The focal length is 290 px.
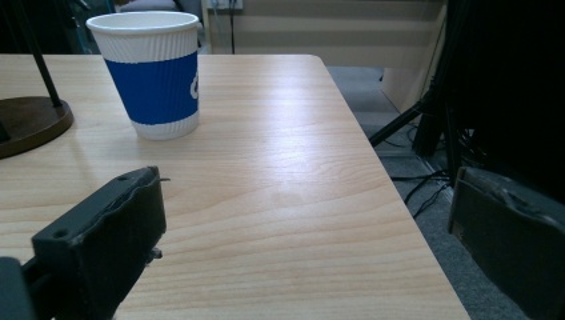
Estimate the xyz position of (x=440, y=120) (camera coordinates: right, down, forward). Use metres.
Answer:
(0.697, -0.175, 1.259)

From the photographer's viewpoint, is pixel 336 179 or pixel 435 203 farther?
pixel 435 203

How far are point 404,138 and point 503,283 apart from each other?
5.085ft

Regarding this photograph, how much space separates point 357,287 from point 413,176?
1.219 m

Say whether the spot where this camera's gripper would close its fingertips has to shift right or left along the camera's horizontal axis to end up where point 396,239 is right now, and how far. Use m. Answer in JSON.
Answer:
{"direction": "right", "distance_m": 0.057}

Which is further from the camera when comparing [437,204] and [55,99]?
[437,204]

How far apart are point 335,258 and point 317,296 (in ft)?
0.081

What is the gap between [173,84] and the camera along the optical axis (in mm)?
223

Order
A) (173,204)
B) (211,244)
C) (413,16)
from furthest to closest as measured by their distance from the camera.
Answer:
(413,16)
(173,204)
(211,244)

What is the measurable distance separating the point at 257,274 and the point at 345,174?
0.102 metres

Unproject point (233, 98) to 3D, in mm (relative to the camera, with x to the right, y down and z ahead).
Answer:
(-53, -71, 327)

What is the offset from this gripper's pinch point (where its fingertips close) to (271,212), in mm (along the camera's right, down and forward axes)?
(-15, 24, 67)

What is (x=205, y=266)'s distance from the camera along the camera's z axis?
0.485 feet

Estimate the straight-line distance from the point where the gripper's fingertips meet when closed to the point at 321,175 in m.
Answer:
0.102

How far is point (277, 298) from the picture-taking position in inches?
5.30

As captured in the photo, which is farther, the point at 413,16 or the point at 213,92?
the point at 413,16

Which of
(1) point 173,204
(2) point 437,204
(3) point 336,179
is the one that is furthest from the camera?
(2) point 437,204

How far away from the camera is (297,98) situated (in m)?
0.330

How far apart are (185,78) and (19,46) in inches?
55.38

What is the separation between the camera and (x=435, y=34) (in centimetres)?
146.7

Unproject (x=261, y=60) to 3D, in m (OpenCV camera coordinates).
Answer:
(-0.030, -0.156, 0.451)

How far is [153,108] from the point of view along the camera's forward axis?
0.227 metres

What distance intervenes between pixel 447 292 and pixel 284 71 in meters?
0.337

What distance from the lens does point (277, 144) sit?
246 millimetres

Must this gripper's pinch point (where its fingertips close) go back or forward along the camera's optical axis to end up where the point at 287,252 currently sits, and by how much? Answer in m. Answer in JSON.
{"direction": "forward", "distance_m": 0.043}

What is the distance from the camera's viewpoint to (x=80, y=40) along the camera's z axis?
1.373m

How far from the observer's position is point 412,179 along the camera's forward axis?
1210mm
